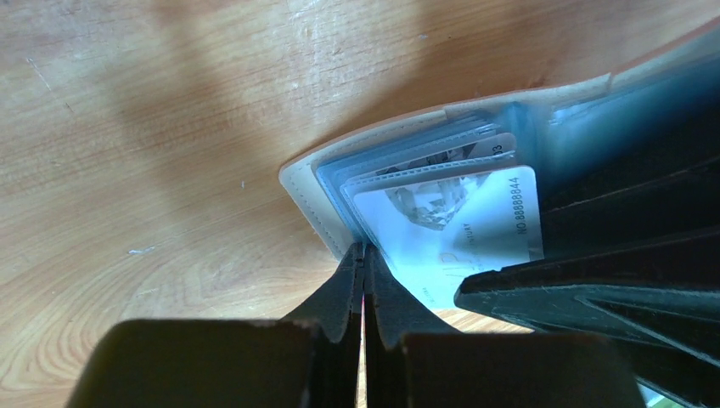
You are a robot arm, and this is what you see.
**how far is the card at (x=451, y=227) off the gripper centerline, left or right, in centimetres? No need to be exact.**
right 3 centimetres

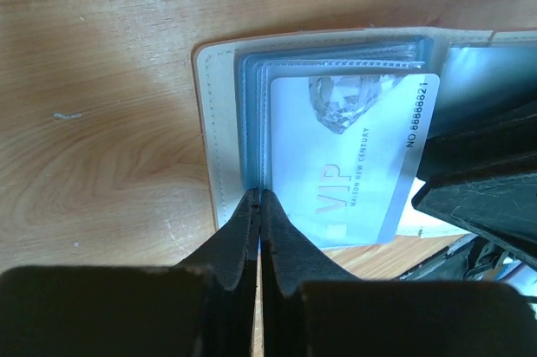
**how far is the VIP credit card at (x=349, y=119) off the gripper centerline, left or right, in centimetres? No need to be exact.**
right 3 centimetres

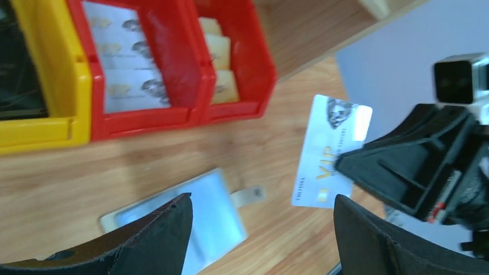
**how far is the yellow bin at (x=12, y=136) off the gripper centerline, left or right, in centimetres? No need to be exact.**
left 19 centimetres

